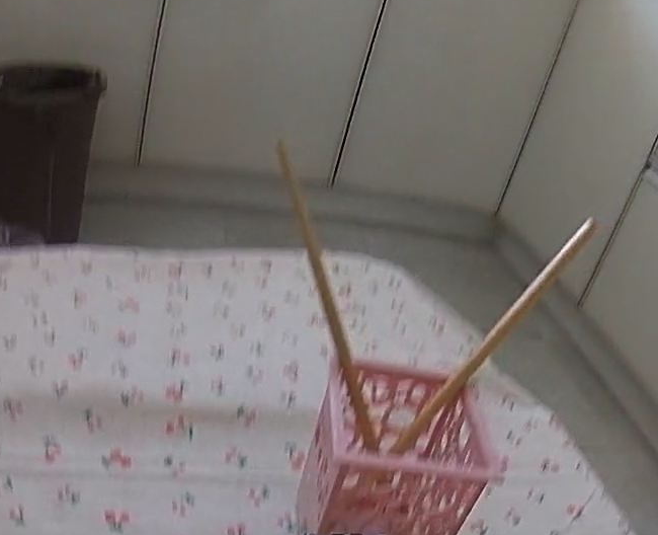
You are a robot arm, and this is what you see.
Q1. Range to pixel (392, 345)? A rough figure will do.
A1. 20 in

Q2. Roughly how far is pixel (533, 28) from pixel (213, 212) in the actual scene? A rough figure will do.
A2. 31 in

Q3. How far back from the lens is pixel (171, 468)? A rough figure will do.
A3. 14 in

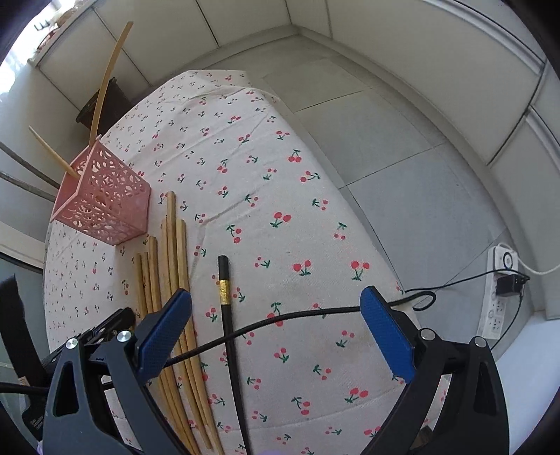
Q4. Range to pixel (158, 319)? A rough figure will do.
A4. 3 in

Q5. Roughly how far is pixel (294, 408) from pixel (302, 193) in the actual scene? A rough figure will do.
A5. 7 in

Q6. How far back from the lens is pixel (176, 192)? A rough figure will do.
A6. 9 in

